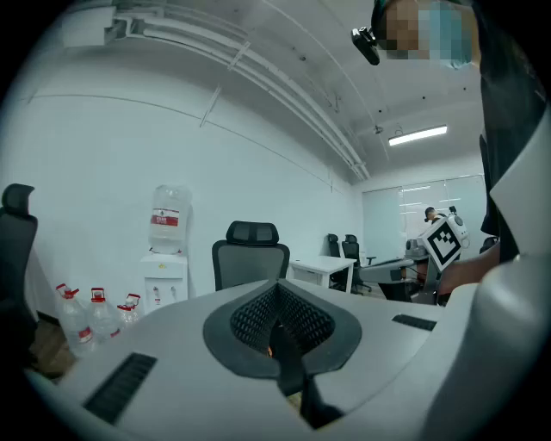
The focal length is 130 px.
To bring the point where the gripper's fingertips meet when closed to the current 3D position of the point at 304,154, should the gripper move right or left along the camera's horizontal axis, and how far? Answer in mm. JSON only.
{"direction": "right", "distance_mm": 488}

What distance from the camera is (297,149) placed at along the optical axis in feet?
6.669

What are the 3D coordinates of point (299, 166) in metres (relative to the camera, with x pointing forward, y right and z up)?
(2.010, 0.371, 0.829)

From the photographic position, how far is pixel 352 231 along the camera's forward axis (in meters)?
3.235

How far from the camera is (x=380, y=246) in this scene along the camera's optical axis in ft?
9.077

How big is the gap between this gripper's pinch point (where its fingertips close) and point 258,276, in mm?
811

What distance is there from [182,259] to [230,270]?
341 millimetres

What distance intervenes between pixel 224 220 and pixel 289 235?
0.899 m

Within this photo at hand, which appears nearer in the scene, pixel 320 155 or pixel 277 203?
pixel 277 203

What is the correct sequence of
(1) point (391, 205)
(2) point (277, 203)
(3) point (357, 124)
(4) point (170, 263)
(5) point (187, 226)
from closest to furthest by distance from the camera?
1. (4) point (170, 263)
2. (5) point (187, 226)
3. (2) point (277, 203)
4. (3) point (357, 124)
5. (1) point (391, 205)

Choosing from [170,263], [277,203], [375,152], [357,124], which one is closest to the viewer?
[170,263]

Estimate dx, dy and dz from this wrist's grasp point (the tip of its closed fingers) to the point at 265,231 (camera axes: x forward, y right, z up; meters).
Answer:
(0.839, -0.086, -0.046)

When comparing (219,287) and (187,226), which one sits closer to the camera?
(219,287)

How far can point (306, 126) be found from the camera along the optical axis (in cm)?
229.2

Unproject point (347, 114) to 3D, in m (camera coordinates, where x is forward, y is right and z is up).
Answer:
(2.298, 1.624, 2.352)

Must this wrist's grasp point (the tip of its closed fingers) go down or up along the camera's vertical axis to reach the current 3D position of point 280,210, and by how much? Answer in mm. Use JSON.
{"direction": "up", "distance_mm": 147}

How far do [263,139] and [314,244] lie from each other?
70.25 inches

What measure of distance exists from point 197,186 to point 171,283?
819 mm

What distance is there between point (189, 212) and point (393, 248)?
4.006 metres

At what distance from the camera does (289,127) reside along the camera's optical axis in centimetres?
196.7

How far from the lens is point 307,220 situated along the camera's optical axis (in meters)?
2.026

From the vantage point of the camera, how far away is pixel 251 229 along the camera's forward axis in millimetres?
954

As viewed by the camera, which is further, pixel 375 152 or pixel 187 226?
pixel 375 152

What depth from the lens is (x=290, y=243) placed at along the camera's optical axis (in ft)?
5.746

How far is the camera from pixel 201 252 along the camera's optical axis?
103.9 centimetres

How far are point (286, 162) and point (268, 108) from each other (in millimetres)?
944

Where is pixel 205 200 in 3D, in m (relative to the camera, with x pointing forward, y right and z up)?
(1.099, -0.646, 0.160)
